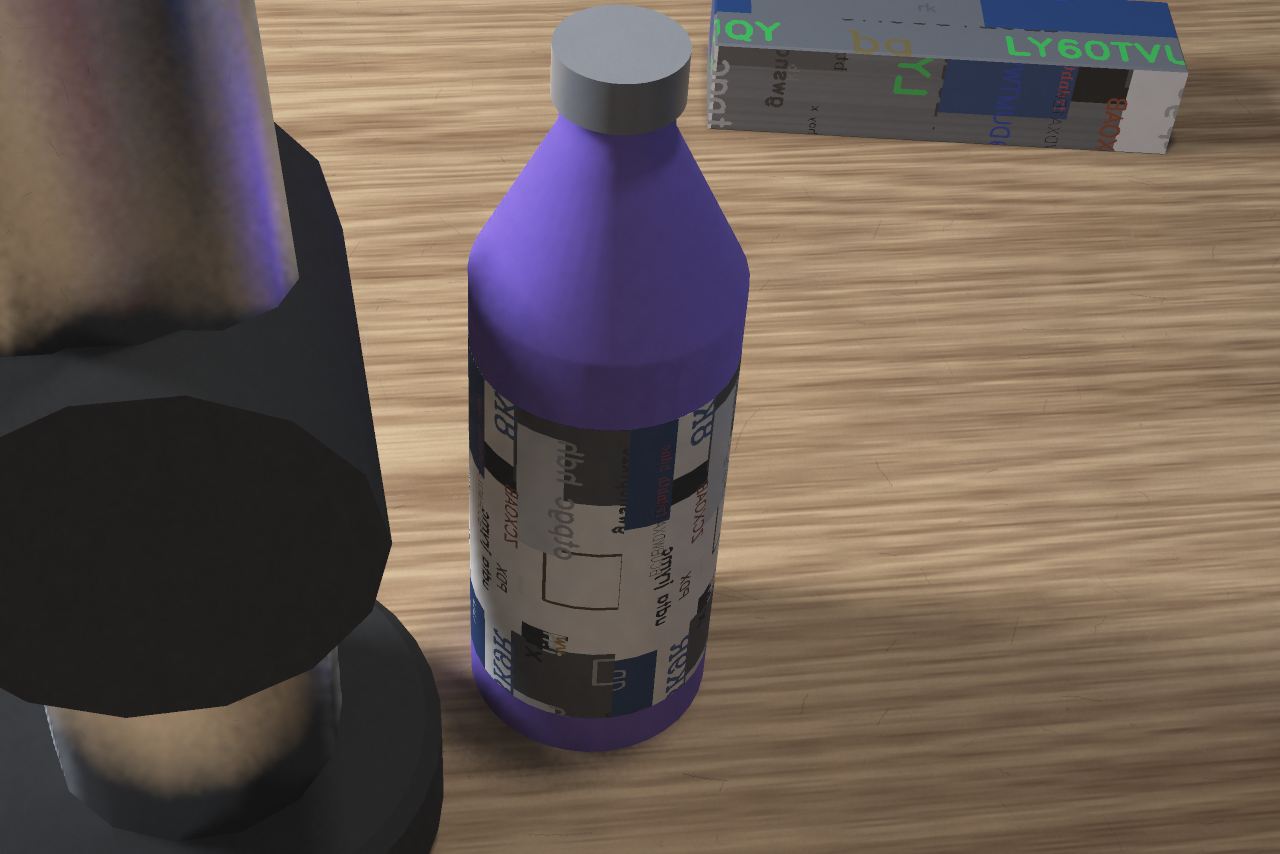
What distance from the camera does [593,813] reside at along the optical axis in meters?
0.535

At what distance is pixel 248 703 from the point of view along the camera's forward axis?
1.492 ft

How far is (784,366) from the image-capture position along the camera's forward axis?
66.5 cm

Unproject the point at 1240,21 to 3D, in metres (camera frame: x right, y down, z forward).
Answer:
(0.248, -0.168, 0.831)

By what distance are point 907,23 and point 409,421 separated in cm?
25.2

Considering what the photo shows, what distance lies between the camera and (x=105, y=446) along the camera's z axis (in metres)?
0.367

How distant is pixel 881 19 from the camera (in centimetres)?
74.7

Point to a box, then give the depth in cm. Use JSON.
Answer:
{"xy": [949, 71], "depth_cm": 73.6}

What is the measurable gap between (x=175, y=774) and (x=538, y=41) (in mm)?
409

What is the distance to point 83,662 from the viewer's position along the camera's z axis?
40.7 cm

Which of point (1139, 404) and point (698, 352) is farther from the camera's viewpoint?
point (1139, 404)

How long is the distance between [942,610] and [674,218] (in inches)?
7.77

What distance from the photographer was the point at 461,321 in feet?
2.205

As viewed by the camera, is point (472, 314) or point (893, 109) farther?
point (893, 109)

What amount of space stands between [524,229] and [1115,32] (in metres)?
0.378

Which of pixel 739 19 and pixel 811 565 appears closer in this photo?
pixel 811 565

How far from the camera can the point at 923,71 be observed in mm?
736

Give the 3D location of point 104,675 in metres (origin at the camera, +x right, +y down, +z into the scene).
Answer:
(-0.110, 0.051, 0.411)
